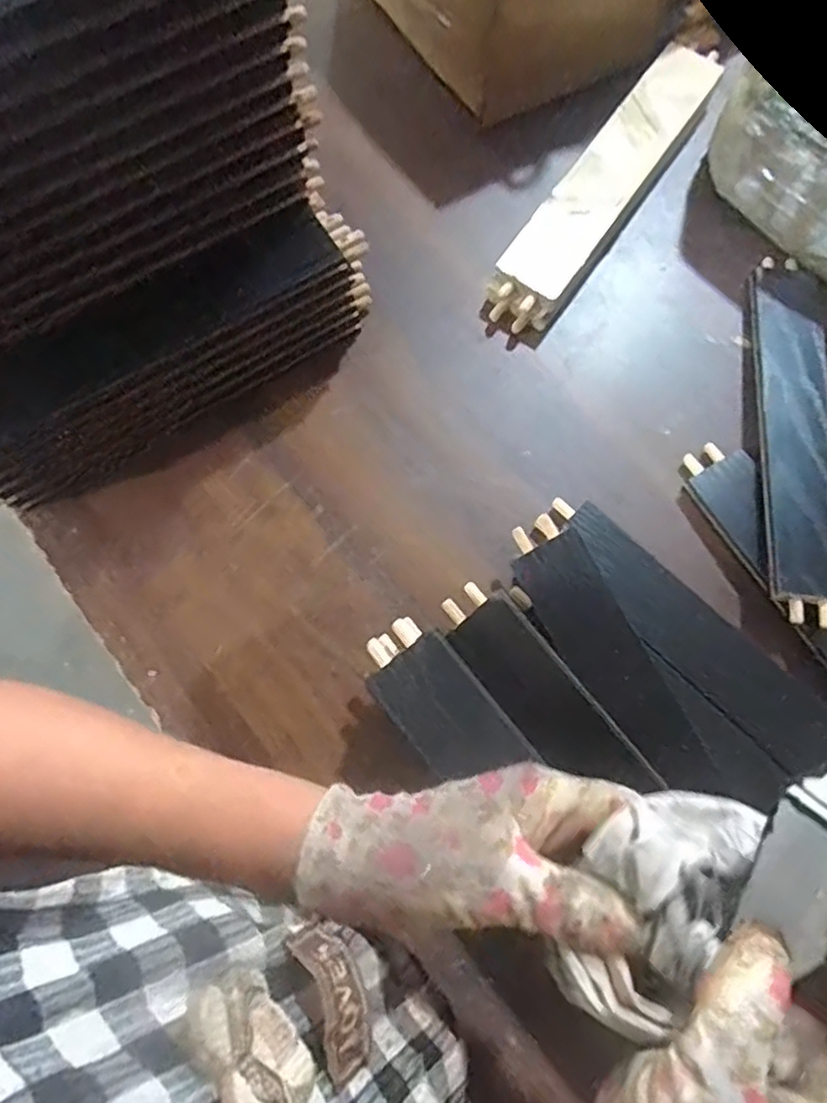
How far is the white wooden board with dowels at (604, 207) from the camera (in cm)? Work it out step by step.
Endpoints: (701, 53), (494, 325)
Actual size ≈ 28.7 cm
Apparent size = √((701 - 494)² + (325 - 53)²) = 342 px
Focal length ≈ 670 px
Distance = focal length × actual size / apparent size = 670 × 28.7 / 342 = 56.2 cm
